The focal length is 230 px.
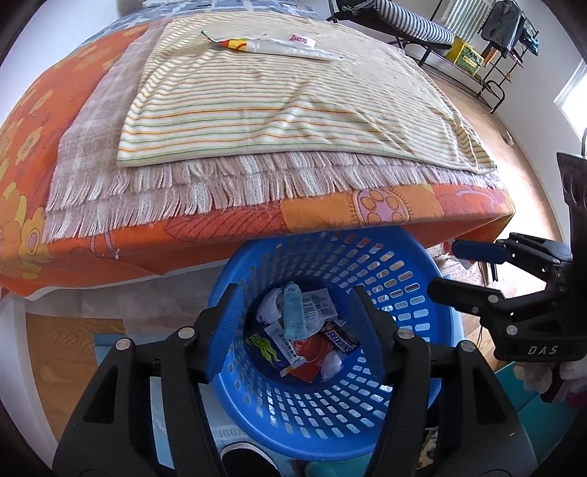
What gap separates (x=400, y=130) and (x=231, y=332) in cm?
24.0

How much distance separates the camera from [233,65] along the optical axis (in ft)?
0.638

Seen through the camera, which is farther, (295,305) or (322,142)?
(295,305)

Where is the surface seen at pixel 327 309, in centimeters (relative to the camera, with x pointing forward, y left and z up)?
(38.1, -5.7, -13.8)

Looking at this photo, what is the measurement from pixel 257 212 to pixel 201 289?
0.315 metres

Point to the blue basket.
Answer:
[421,330]

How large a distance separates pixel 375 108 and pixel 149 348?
0.272m

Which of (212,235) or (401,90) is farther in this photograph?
(401,90)

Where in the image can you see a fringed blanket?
(91, 154)

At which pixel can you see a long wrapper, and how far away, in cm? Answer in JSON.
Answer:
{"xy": [271, 46], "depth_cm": 21.3}

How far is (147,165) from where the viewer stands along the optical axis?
134 mm

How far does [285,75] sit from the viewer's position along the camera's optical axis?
20.2cm

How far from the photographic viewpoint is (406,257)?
0.234 m

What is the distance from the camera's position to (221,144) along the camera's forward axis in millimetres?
148

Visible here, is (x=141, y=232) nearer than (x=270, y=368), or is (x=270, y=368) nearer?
(x=141, y=232)

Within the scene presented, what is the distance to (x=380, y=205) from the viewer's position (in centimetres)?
16.5

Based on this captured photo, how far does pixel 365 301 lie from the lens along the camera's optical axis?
0.317ft

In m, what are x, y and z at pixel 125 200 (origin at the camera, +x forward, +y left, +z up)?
(0.122, 0.115, 0.021)

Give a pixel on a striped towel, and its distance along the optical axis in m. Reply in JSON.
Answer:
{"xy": [278, 109], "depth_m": 0.174}

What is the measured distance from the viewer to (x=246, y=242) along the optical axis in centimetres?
18.6
